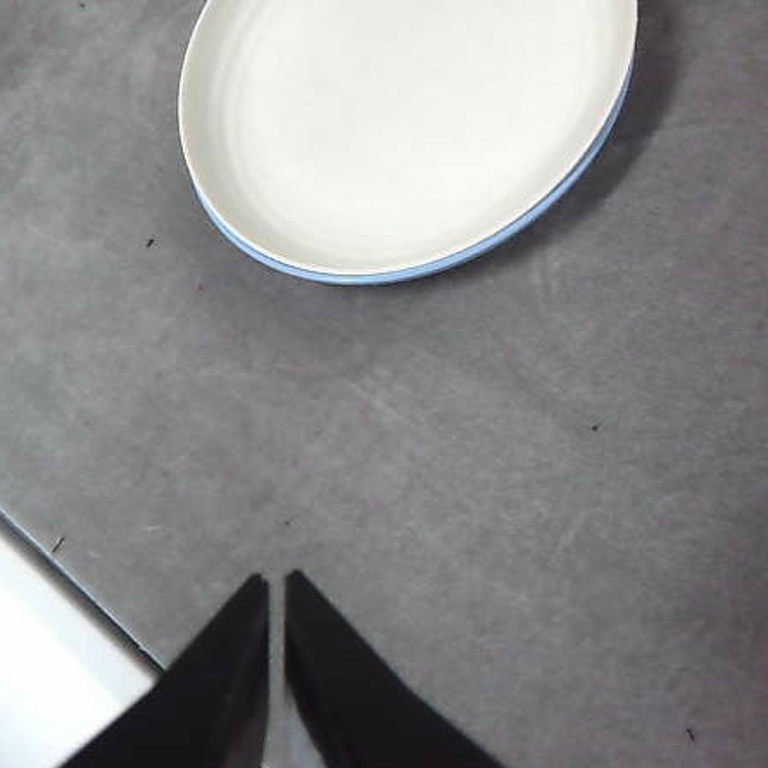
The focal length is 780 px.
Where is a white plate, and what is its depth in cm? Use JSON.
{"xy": [371, 142], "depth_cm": 36.3}
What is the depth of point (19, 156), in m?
0.45
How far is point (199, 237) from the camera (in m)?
0.39
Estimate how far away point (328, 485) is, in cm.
32.7
